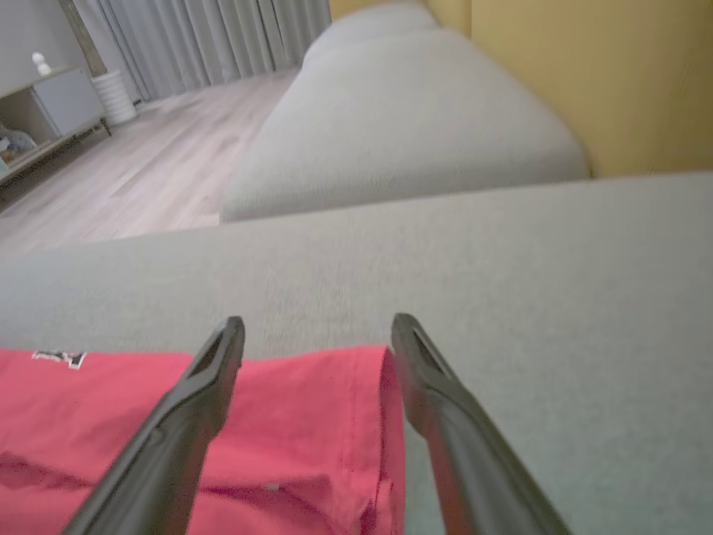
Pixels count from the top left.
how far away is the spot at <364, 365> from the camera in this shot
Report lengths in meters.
0.181
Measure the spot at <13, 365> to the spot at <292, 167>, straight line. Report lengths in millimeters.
438
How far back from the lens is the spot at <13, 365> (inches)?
9.6
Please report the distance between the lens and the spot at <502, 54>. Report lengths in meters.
0.978
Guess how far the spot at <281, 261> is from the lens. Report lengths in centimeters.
32.7
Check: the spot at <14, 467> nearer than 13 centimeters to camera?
no
